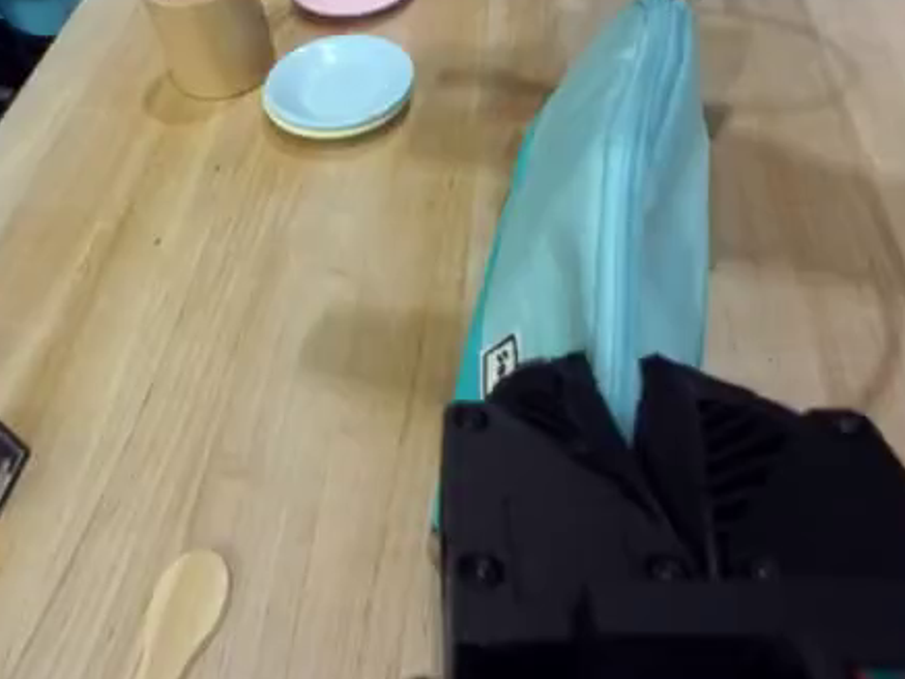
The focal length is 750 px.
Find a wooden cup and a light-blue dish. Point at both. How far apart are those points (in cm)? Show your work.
Wooden cup: at (212, 25), depth ≈ 38.7 cm
Light-blue dish: at (340, 81), depth ≈ 40.5 cm
Difference across the image ≈ 6.8 cm
Depth difference = 40.5 - 38.7 = 1.8 cm
Total distance = sqrt(difference across the image^2 + depth difference^2) = sqrt(6.8^2 + 1.8^2) = 7.0 cm
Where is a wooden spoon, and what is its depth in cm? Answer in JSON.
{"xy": [189, 601], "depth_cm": 24.8}
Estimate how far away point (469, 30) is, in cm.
44.1
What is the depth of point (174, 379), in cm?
30.6
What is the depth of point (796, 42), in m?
0.410
